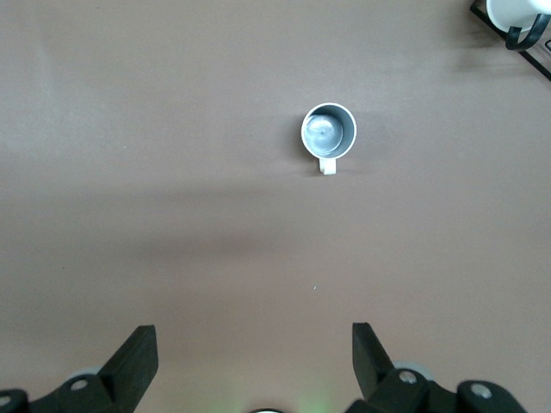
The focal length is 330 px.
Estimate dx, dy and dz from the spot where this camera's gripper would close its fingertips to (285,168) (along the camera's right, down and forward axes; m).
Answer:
(0.025, -0.131, 0.438)

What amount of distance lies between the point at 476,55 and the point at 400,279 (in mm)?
412

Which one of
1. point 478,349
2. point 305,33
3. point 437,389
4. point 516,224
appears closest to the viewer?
point 437,389

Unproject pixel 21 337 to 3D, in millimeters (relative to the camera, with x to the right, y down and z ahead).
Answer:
(-539, 273, 693)

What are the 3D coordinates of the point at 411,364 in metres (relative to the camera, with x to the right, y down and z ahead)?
(0.270, 0.317, 0.669)

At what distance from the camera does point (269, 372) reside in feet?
2.254

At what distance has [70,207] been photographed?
0.631m

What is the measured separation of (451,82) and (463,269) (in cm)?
34.2

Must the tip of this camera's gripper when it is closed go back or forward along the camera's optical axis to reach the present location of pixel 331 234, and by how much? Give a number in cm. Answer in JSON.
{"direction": "forward", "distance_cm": 45.9}

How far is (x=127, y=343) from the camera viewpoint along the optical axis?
0.131 metres

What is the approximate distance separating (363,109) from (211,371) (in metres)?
0.599

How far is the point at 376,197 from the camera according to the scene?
606 mm

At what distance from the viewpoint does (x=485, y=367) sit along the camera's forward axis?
66.6 cm

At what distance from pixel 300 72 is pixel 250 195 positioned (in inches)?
9.12

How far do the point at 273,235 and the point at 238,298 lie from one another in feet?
0.483

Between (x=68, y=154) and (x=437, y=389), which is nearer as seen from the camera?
(x=437, y=389)

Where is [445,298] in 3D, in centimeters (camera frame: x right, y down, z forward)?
(32.4, 17.6, 64.0)

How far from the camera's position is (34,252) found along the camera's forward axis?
2.143ft

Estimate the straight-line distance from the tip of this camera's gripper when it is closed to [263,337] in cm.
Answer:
54.7

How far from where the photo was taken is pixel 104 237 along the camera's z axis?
642 millimetres

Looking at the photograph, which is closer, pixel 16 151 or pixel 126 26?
pixel 126 26

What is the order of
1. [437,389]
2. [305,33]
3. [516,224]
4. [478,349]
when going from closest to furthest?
[437,389] < [305,33] < [516,224] < [478,349]

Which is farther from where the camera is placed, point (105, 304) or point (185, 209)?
point (105, 304)

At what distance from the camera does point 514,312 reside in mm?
640

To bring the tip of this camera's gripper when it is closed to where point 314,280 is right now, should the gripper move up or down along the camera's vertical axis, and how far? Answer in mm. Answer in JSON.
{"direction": "down", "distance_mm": 81}

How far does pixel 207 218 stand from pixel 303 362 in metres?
0.355

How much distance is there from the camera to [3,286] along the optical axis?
67.0 centimetres
